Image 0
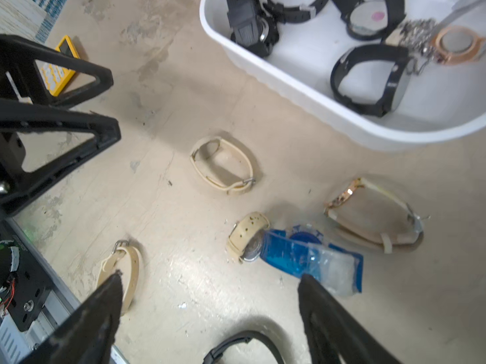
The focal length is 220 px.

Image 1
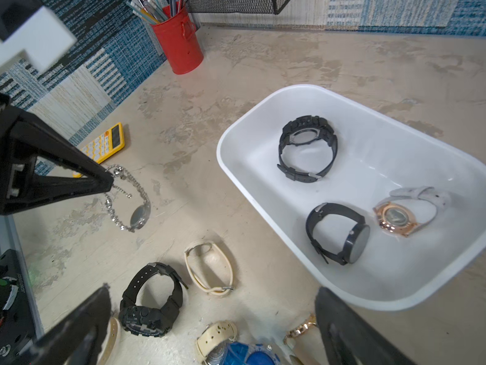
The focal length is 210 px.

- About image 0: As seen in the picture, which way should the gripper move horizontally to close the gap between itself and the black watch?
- Right.
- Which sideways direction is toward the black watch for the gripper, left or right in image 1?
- Left.
